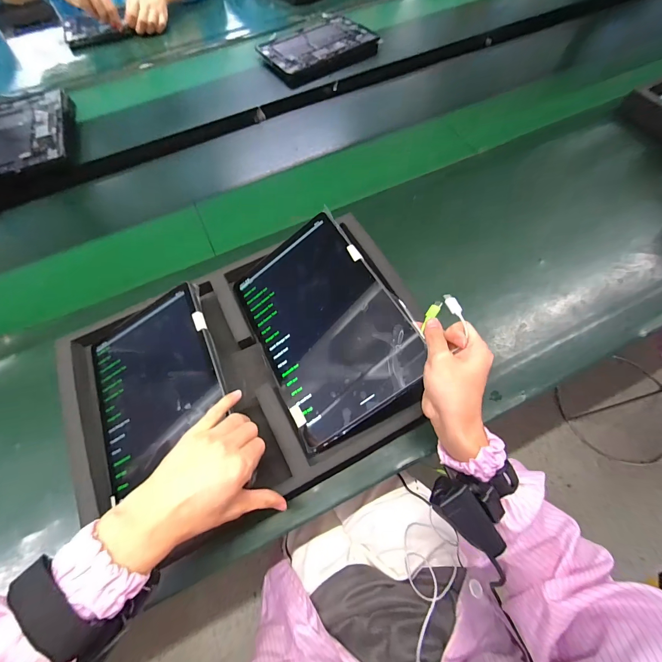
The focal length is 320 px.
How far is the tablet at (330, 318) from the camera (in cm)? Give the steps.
Edge pixels: (316, 214), (415, 403)
True size ≈ 25.5 cm
Size in the image = √((415 − 316)² + (403 − 214)²) = 213 px
Depth = focal length × true size ÷ size in the image = 320 × 25.5 ÷ 213 = 38.3 cm
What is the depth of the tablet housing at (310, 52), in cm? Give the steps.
Edge pixels: (269, 69), (369, 29)
True size ≈ 25.7 cm
Size in the image = √((369 − 269)² + (69 − 29)²) = 108 px
Depth = focal length × true size ÷ size in the image = 320 × 25.7 ÷ 108 = 76.1 cm
